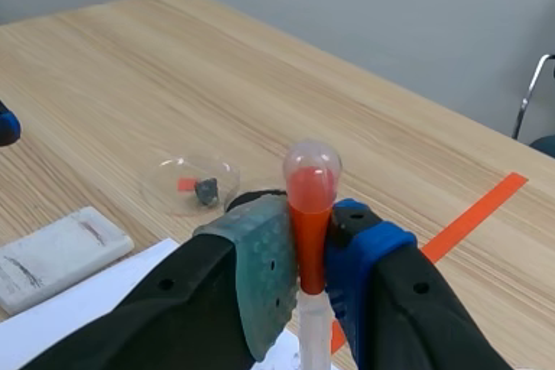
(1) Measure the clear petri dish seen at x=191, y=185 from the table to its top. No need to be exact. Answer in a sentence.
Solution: It stands 2 cm high.
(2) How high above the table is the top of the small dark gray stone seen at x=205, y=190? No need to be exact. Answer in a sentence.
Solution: It reaches 2 cm.
